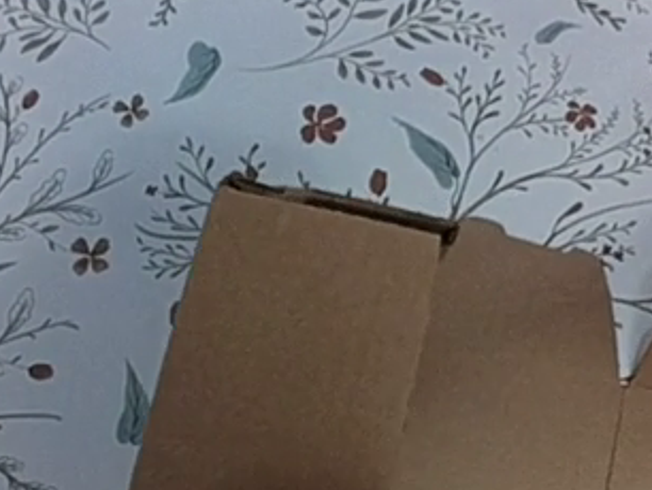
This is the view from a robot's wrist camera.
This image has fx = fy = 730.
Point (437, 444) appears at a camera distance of 233 mm.
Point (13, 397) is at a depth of 219 mm.
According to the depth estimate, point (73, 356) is 225 mm from the camera.
